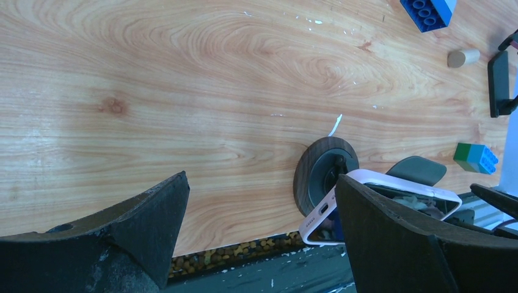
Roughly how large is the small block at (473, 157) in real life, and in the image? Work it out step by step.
Physical size ≈ 6.7 cm
Edges: (455, 154), (497, 161)
Size in the image = √((497 - 455)² + (161 - 154)²) = 43 px
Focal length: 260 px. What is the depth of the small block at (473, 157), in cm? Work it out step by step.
Distance = focal length · physical size / size in the image = 260 · 6.7 / 43 = 40.5 cm
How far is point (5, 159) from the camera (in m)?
0.15
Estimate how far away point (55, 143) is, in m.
0.16
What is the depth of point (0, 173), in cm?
14.8
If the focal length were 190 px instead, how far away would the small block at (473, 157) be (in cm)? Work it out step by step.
Distance = focal length · physical size / size in the image = 190 · 6.7 / 43 = 29.6 cm
